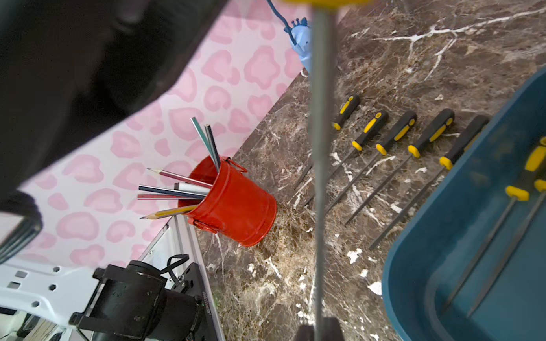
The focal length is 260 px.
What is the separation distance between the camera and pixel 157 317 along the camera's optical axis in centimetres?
37.4

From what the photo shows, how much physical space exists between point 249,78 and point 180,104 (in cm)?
16.2

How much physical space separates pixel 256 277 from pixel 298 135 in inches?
9.80

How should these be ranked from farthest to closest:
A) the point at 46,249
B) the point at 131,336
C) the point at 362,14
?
the point at 46,249 > the point at 362,14 > the point at 131,336

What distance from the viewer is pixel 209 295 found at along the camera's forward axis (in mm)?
439

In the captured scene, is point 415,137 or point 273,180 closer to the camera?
point 415,137

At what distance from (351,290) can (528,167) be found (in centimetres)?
19.6

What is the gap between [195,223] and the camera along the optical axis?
379mm

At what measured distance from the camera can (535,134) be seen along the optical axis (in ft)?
0.672

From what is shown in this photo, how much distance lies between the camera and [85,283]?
0.334 m

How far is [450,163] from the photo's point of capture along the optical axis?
252mm

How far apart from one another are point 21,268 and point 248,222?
0.246 metres

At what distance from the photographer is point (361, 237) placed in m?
0.296

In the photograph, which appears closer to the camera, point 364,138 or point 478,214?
point 478,214

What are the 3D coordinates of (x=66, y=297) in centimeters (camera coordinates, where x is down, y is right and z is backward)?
(13.3, -22.7, -32.1)

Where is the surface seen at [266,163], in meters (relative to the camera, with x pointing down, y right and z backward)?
(-0.012, -0.010, -0.526)

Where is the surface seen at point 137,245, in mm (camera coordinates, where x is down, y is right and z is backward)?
(176, -329, -696)

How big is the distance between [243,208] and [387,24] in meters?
0.411

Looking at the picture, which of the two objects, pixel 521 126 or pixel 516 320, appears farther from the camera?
pixel 521 126

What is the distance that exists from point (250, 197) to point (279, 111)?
0.859 feet

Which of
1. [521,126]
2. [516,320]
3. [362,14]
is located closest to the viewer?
[516,320]

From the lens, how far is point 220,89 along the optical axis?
2.090 feet

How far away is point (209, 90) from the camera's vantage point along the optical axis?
63.1cm
